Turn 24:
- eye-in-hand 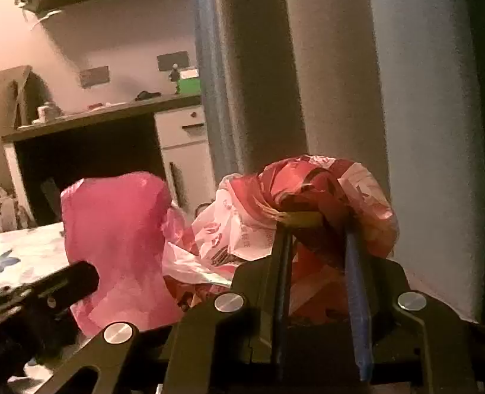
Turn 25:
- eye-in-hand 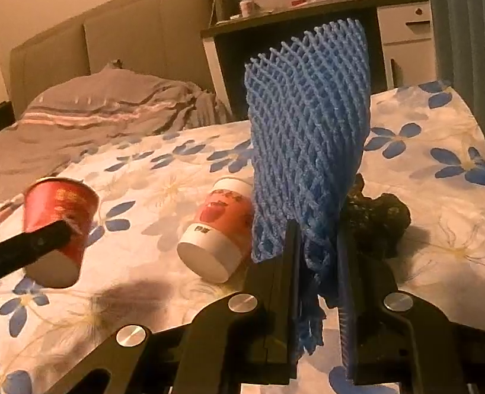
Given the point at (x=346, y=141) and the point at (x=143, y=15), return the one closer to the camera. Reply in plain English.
The point at (x=346, y=141) is nearer.
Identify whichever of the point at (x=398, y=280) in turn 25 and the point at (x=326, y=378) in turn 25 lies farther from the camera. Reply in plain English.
That would be the point at (x=398, y=280) in turn 25.
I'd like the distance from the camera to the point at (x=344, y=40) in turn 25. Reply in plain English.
It's about 0.17m away.
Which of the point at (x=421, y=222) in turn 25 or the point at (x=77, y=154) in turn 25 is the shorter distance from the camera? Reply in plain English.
Going with the point at (x=421, y=222) in turn 25.
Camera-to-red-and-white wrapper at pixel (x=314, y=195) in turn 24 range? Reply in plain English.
About 0.12m.
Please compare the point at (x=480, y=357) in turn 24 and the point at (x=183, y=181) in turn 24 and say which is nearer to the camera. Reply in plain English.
The point at (x=480, y=357) in turn 24 is nearer.
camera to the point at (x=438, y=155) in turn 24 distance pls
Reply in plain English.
It's about 0.24m away.
